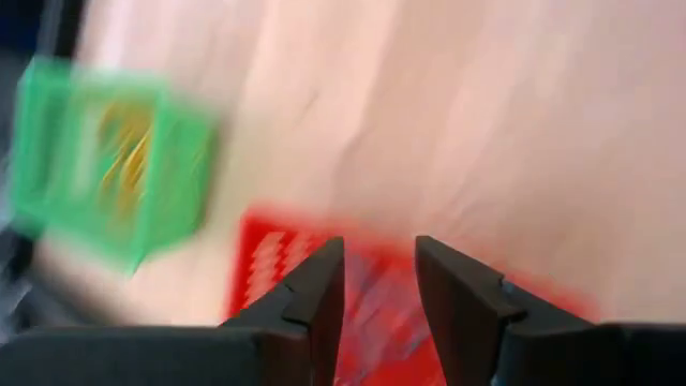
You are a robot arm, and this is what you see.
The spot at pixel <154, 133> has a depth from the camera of 0.203 metres.
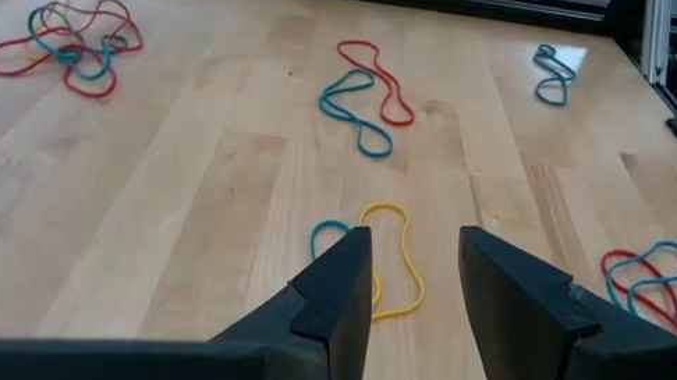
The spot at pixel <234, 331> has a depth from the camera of 0.063 metres.
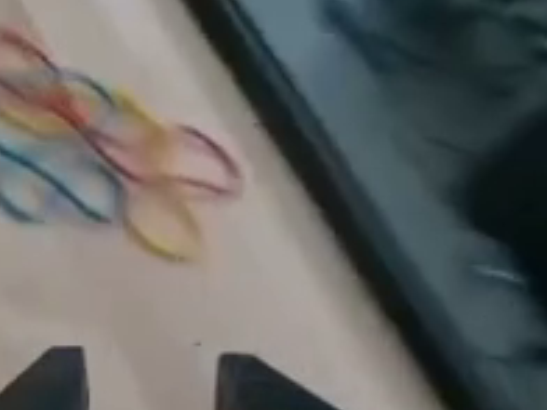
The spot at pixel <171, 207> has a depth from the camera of 0.385 metres.
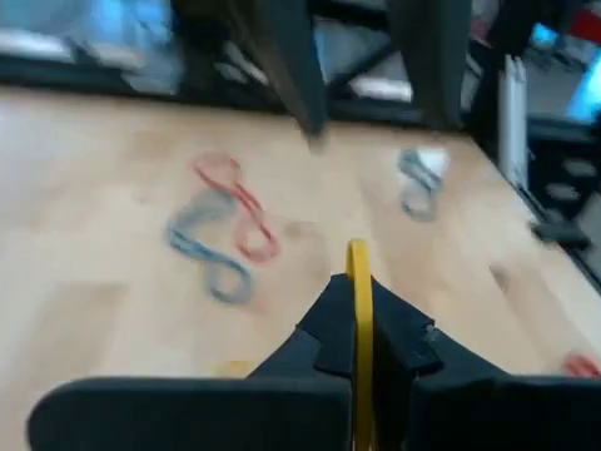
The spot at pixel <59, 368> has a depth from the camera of 0.223 metres.
